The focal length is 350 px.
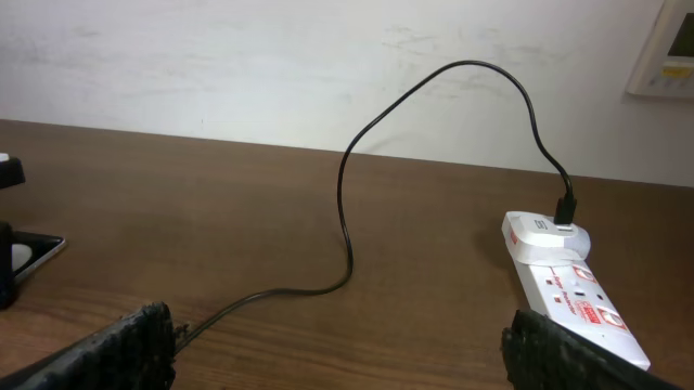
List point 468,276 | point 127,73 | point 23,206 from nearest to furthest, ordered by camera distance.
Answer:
1. point 468,276
2. point 23,206
3. point 127,73

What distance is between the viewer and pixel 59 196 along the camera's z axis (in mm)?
463

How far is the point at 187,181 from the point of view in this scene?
0.514 meters

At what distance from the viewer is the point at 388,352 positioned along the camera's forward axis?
282 mm

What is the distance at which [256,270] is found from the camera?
35.9 centimetres

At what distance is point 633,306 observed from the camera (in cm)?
33.7

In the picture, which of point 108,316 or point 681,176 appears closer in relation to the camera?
point 108,316

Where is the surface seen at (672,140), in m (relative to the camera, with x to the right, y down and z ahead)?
(0.514, -0.084, 0.544)

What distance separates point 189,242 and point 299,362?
7.88 inches

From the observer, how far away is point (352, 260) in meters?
0.377

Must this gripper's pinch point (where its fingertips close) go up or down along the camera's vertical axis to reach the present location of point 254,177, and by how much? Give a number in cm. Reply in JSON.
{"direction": "up", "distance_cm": 6.0}

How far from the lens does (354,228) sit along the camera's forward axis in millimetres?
430

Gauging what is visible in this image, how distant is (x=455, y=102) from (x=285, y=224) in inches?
13.43

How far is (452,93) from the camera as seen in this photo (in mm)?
561

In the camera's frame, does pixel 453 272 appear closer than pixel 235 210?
Yes

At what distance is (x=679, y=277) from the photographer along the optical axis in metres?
0.376

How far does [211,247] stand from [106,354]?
33.3 cm

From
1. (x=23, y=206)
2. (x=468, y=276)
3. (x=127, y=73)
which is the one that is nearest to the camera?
(x=468, y=276)

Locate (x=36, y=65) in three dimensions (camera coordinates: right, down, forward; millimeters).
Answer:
(-563, -235, 638)

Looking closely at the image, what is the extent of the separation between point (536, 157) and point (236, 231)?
495 mm

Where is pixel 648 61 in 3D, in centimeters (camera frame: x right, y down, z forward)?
(42.3, -18.4, 48.3)

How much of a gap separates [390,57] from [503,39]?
166 millimetres

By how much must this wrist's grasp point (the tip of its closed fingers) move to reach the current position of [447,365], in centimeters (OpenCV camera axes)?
(8.1, 10.0, 17.9)

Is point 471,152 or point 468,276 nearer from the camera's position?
point 468,276

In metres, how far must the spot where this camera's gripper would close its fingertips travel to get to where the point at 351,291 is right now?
0.250

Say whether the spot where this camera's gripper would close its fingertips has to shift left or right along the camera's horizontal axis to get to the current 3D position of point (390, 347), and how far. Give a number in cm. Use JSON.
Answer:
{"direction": "right", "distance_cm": 3.9}

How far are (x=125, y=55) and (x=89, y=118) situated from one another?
0.540 ft
